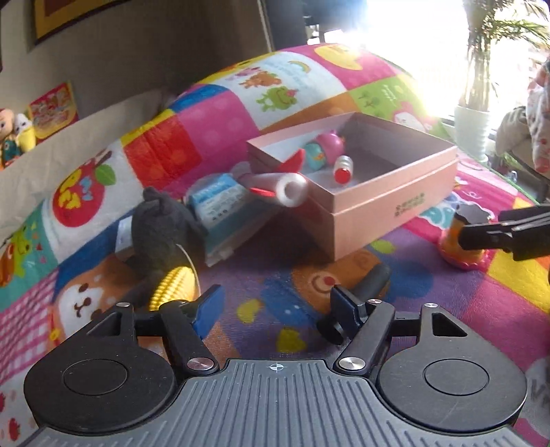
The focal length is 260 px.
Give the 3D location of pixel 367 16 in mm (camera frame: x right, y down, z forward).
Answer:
(624, -1428, 1227)

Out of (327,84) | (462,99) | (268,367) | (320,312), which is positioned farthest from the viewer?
(462,99)

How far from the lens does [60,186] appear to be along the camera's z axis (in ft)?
1.099

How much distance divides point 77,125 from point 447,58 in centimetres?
255.3

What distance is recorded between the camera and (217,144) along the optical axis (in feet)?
1.232

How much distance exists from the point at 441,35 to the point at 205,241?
8.003ft

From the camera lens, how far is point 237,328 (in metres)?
0.187

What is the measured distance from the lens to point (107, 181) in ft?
1.090

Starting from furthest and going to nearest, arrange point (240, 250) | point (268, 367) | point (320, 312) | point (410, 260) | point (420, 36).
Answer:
1. point (420, 36)
2. point (240, 250)
3. point (410, 260)
4. point (320, 312)
5. point (268, 367)

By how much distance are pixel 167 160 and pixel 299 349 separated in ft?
1.055

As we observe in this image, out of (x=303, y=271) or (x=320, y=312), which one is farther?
(x=303, y=271)

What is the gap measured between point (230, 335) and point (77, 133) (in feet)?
3.278

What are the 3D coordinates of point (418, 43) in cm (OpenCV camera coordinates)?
(127.6, -164.2, 159.3)

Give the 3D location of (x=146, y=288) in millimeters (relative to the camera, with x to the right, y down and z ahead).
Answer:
(-119, 56, 210)

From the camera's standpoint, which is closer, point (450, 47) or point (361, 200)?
point (361, 200)

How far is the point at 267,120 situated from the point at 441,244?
0.314 metres

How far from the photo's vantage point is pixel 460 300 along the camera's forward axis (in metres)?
0.164

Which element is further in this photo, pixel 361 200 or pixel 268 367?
pixel 361 200

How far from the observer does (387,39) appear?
185.4cm

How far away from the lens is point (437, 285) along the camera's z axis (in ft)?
0.595

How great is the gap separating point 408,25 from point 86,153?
8.459 feet

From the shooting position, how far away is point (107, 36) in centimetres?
71.9

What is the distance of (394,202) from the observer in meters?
0.223
